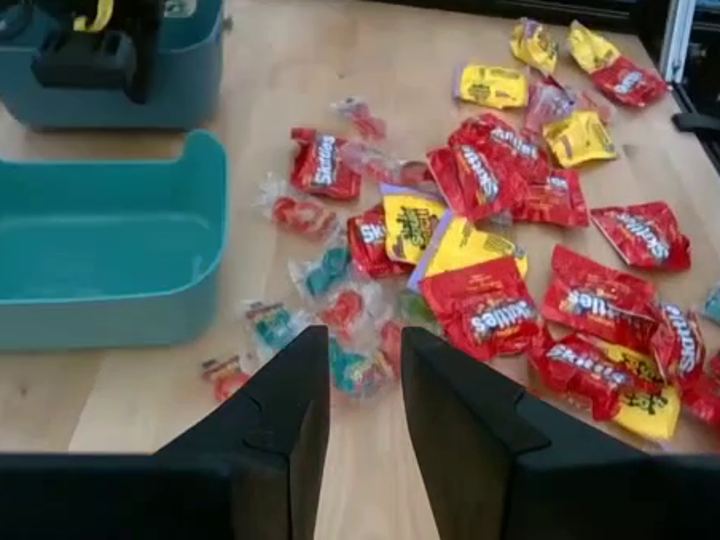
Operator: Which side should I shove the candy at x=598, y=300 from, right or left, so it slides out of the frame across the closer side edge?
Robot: left
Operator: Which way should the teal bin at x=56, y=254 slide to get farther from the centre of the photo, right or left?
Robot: left
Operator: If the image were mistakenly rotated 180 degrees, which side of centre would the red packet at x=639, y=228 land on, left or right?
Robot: left
